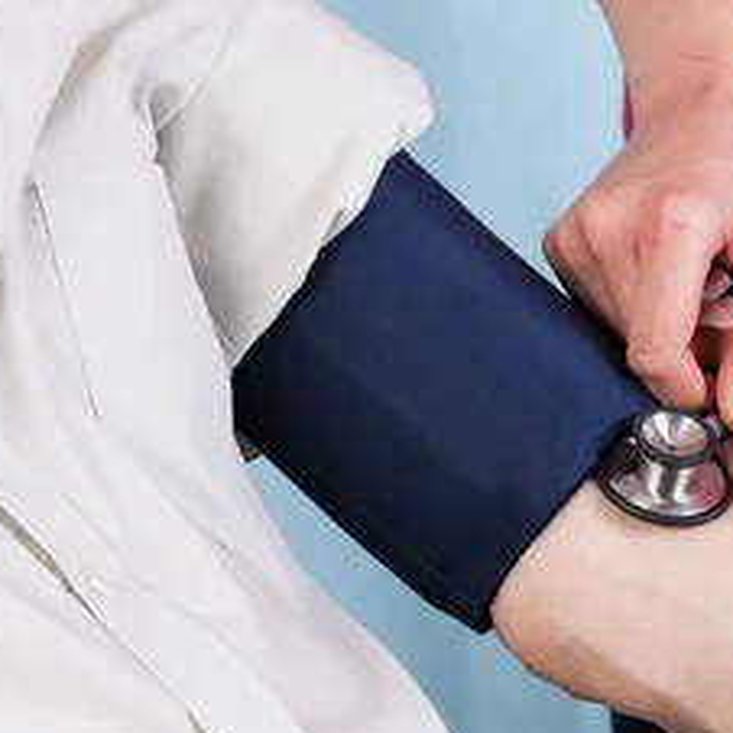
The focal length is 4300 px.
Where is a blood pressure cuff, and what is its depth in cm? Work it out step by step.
Position in the image: (436, 394)
Endpoints: (364, 209), (488, 627)
Span in pixels = √((488 - 364)² + (627 - 209)²) = 436 px
Physical span ≈ 13.7 cm
Depth = focal length · physical span / span in pixels = 4300 · 13.7 / 436 = 135.1 cm
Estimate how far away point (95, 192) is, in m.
1.29
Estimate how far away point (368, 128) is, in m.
1.35
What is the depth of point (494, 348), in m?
1.35
